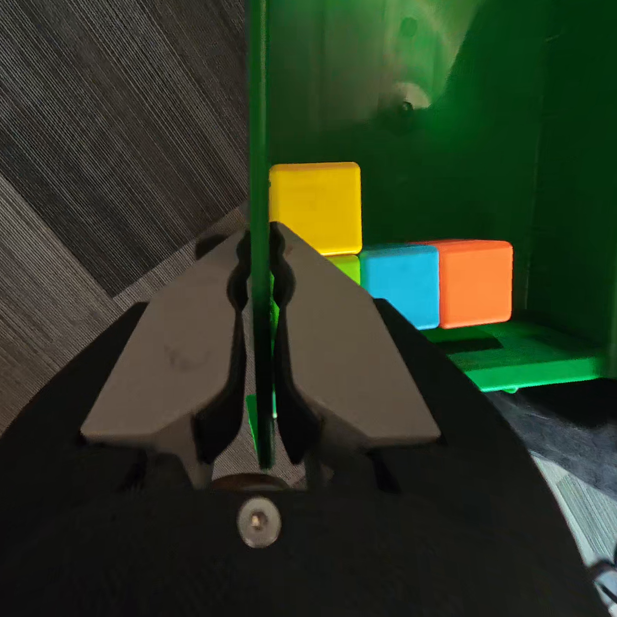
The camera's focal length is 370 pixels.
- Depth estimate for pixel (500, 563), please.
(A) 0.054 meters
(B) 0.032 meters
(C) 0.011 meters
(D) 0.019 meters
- (A)
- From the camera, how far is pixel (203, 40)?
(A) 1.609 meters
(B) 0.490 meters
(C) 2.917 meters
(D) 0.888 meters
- (D)
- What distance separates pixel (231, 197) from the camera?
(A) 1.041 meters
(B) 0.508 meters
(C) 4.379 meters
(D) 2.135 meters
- (A)
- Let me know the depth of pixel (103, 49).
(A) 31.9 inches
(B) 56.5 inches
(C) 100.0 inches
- (A)
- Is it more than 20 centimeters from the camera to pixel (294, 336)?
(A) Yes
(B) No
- (B)
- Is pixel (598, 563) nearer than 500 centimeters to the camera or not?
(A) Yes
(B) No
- (A)
